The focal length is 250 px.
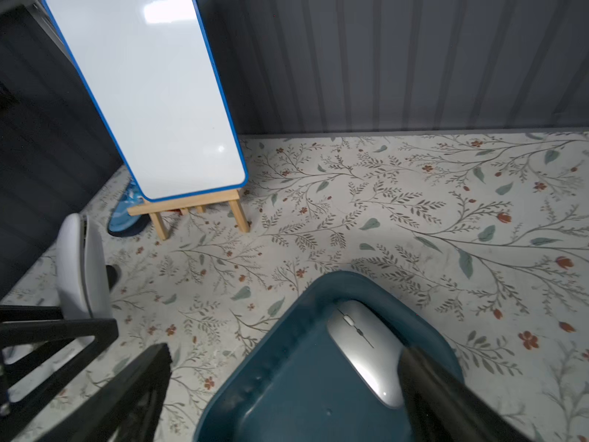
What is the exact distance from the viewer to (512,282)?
0.304m

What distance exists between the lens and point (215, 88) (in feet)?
1.081

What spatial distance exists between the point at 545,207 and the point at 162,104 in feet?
1.800

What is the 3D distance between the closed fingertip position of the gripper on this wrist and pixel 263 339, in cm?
19.4

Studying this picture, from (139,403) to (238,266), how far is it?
342mm

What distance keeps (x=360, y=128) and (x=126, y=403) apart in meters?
0.575

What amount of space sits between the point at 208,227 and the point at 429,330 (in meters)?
0.396

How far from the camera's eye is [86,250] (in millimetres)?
195

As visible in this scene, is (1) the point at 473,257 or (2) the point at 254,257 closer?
(1) the point at 473,257

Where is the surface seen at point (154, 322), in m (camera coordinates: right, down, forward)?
(-0.229, 0.153, 0.396)

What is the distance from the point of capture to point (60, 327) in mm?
163

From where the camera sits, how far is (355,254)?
0.376 meters

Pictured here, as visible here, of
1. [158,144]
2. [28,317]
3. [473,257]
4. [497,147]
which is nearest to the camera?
[28,317]

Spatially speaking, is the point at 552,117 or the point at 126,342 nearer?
the point at 126,342

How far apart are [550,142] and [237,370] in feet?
1.795

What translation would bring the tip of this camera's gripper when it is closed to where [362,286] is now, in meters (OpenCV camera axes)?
(0.080, 0.022, 0.194)

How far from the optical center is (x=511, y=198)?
0.363 metres

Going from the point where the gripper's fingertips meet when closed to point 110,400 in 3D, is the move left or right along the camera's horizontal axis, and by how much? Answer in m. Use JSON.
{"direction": "left", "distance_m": 0.047}

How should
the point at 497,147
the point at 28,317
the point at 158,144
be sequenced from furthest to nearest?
1. the point at 497,147
2. the point at 158,144
3. the point at 28,317

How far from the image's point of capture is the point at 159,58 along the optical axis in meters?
0.321

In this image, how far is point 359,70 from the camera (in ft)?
1.510

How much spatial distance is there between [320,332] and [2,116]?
0.765 meters

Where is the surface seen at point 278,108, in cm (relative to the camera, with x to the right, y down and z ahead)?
(-3.9, -24.9, 58.1)

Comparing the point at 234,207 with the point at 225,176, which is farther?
the point at 234,207

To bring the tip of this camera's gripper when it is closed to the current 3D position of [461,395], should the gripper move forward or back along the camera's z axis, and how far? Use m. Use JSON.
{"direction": "back", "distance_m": 0.027}

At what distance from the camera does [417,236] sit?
366mm

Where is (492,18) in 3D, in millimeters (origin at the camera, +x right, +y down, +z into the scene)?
(280, -267, 356)
